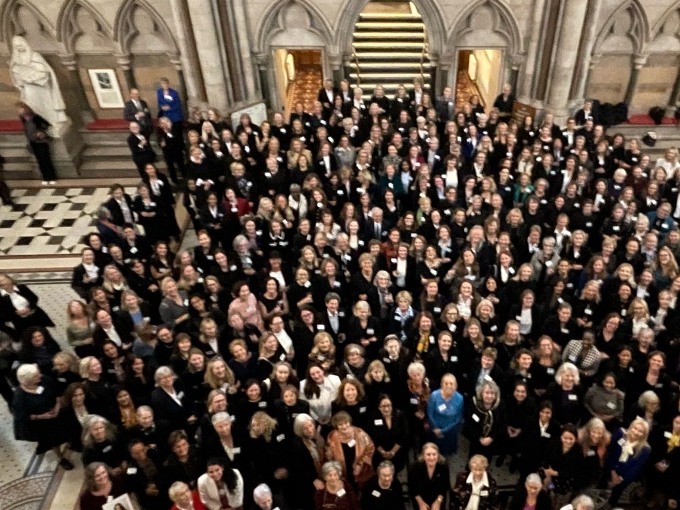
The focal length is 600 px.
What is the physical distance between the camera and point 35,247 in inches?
491

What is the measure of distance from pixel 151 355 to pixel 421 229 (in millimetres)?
4341

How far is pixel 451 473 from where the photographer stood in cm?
728

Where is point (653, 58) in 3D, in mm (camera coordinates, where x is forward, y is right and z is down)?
(14554, 7887, -4946)

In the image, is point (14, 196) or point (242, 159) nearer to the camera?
point (242, 159)

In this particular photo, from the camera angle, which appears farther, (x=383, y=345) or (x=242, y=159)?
(x=242, y=159)

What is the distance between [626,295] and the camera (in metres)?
7.50

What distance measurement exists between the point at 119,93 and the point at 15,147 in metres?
2.64

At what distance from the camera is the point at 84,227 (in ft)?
42.6

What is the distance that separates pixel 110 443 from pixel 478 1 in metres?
12.1

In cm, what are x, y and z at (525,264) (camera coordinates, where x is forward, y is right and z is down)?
(787, 252, 13)

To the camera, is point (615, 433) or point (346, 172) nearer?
point (615, 433)

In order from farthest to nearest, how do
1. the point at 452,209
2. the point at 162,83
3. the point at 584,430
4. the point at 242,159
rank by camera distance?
the point at 162,83, the point at 242,159, the point at 452,209, the point at 584,430

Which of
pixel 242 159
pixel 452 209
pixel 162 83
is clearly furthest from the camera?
pixel 162 83

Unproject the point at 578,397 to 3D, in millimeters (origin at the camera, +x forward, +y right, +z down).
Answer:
(6591, 2779, 1658)

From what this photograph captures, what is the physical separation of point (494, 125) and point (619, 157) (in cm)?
318

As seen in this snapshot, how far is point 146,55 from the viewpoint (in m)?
15.0

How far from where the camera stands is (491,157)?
37.9ft

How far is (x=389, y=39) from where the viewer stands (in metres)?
18.5

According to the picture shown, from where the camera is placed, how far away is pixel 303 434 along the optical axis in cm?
618

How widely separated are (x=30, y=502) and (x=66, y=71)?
1060 centimetres

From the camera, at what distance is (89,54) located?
1494cm

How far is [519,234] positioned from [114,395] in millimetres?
5990
